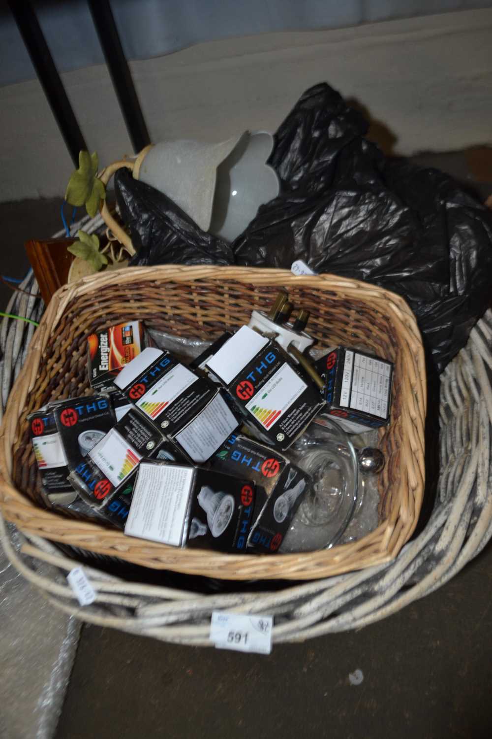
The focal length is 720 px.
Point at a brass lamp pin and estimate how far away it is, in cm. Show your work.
Pixel: (306, 365)
Edge pixels: (289, 344), (323, 387)
Span in pixels = sqrt((323 - 289)^2 + (387 - 344)^2) = 55 px
Real span ≈ 4.0 cm
Depth = focal length * real span / span in pixels = 720 * 4.0 / 55 = 52.4 cm
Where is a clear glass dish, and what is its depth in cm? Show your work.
Pixel: (324, 486)
Edge pixels: (313, 550), (329, 417)
Span in pixels = sqrt((329 - 313)^2 + (550 - 417)^2) = 134 px
Real span ≈ 10.0 cm
Depth = focal length * real span / span in pixels = 720 * 10.0 / 134 = 53.7 cm
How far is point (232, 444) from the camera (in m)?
0.509
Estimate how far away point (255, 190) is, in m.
0.615
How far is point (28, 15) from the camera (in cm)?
77.1
